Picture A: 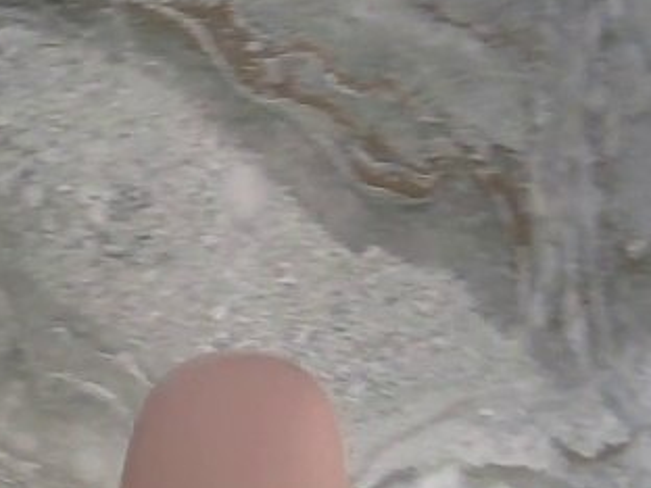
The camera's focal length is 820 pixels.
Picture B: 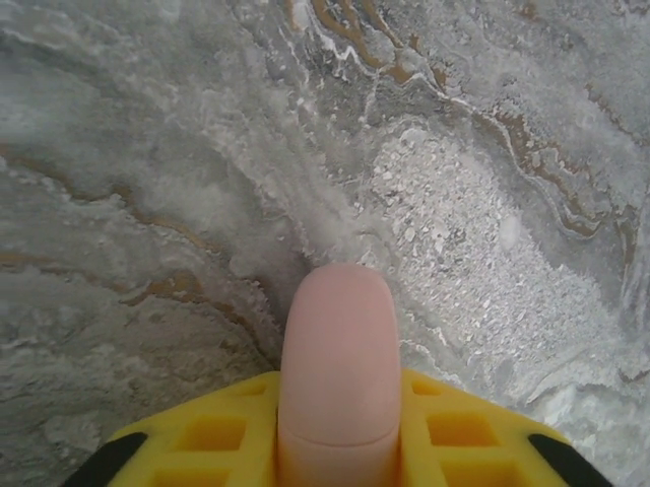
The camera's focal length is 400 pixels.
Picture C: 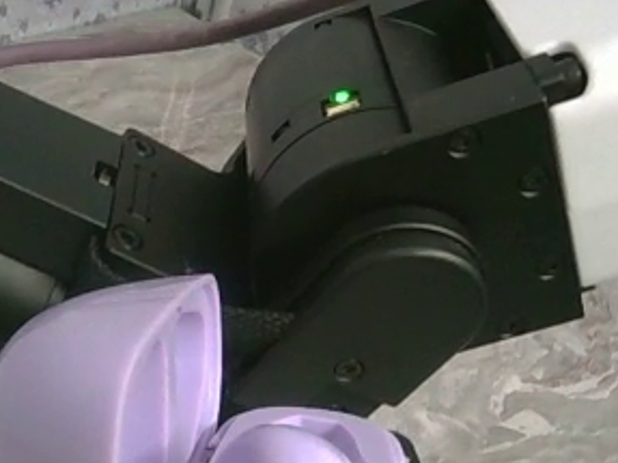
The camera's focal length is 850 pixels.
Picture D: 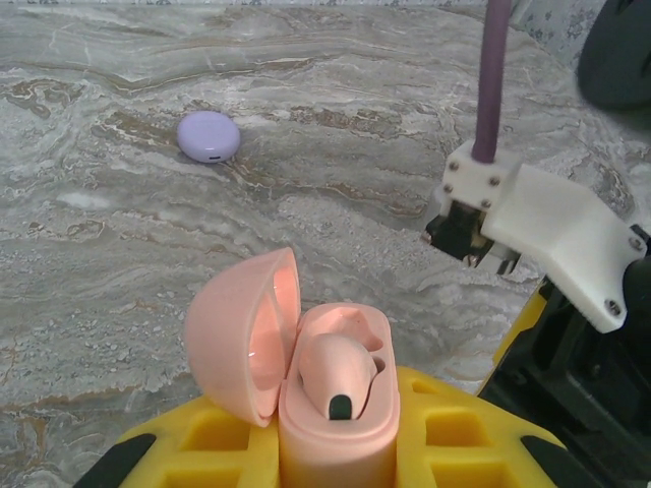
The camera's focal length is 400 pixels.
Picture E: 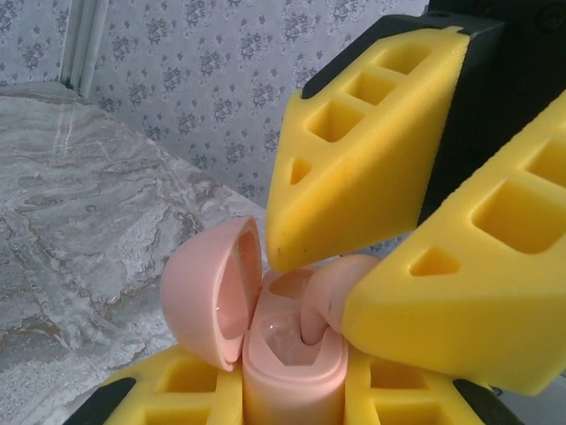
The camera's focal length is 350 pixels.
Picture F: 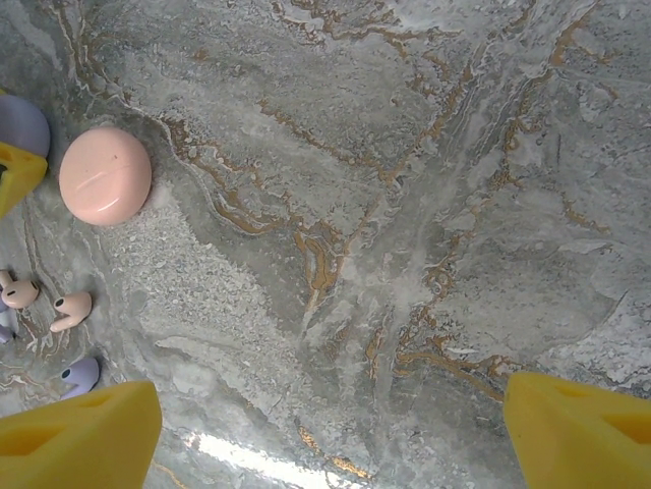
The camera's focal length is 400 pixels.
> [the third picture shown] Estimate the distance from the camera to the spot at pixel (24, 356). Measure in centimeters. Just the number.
6.5
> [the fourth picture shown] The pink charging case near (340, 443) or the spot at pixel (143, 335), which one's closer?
pink charging case near (340, 443)
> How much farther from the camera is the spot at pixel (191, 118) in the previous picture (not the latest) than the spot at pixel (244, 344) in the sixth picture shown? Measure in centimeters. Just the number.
51.6
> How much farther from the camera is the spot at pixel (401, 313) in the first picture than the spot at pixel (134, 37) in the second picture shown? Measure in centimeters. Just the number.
13.0
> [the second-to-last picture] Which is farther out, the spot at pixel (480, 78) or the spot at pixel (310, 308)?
spot at pixel (480, 78)
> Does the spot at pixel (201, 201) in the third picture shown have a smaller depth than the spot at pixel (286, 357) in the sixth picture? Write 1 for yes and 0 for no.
0
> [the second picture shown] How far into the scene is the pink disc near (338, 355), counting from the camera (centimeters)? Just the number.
6.2
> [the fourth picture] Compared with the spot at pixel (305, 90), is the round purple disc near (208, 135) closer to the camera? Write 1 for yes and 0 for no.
1
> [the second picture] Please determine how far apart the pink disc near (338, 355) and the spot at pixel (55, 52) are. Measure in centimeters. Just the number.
7.1
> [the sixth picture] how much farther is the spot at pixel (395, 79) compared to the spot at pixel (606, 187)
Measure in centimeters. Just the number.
2.6
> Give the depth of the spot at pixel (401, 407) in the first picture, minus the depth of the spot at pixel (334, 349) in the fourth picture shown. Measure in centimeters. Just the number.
13.7
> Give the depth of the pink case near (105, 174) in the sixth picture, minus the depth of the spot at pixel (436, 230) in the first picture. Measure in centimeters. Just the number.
-2.9
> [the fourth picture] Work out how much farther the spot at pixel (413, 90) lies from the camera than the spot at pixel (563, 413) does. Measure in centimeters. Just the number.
32.3
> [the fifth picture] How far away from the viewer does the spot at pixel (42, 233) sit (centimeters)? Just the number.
38.3
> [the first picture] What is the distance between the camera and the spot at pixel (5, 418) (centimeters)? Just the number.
13.5
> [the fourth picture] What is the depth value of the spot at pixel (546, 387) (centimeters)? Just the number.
12.6
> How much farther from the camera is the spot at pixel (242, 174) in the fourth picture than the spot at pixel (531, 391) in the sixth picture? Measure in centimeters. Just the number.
24.3
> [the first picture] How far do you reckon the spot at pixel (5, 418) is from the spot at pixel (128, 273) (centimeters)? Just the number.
3.6
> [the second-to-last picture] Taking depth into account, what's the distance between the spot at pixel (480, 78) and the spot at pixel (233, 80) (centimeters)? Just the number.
61.4
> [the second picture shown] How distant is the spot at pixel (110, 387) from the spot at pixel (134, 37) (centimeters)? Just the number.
6.9
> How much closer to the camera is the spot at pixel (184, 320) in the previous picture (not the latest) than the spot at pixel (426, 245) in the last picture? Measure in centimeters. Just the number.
10.0
